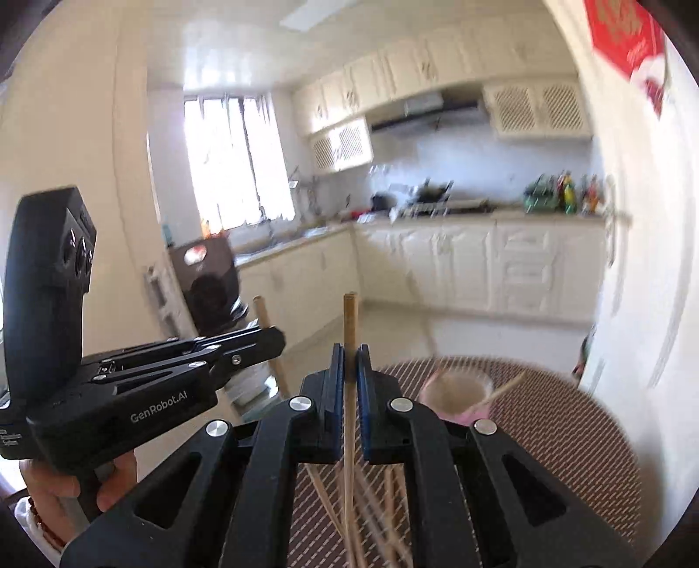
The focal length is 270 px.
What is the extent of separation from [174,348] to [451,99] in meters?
2.252

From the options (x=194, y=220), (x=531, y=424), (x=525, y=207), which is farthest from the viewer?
(x=194, y=220)

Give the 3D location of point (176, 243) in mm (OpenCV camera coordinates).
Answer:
(-1246, -312, 1673)

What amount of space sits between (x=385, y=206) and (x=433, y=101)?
1.101m

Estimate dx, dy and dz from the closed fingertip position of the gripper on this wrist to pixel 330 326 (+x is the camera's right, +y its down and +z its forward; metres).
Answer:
(-0.130, 0.277, 1.978)

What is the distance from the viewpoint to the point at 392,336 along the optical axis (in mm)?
1848

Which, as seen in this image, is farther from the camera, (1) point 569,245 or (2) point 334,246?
(2) point 334,246

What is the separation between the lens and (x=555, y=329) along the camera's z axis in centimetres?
138.4

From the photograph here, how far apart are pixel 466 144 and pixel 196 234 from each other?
2206mm

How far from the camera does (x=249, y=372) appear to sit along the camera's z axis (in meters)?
0.918

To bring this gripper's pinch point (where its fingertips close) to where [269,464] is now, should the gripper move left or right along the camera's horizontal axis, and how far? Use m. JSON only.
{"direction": "left", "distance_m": 0.019}

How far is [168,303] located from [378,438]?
1.195 ft

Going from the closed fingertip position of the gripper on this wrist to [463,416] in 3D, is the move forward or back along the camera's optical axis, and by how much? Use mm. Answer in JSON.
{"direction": "forward", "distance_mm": 91}

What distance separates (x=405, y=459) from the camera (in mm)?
63

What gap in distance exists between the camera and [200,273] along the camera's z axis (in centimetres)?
76.1

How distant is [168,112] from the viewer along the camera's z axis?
144.2cm

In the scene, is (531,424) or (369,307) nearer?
(531,424)

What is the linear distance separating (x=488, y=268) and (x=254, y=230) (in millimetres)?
1850

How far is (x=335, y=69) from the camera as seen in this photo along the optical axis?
6.012 feet

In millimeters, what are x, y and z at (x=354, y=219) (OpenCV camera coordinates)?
(72, -639, 2539)

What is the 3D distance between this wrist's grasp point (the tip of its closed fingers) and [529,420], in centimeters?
33.2

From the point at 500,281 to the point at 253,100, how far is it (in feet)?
8.771

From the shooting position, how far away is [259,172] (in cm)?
224.4

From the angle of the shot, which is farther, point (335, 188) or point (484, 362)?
point (335, 188)

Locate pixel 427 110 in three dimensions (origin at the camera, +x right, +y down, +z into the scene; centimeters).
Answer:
(55.8, -122.3, 154.4)

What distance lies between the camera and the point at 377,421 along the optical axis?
0.238 feet

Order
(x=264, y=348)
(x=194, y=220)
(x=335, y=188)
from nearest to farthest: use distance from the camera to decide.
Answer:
(x=264, y=348) → (x=194, y=220) → (x=335, y=188)
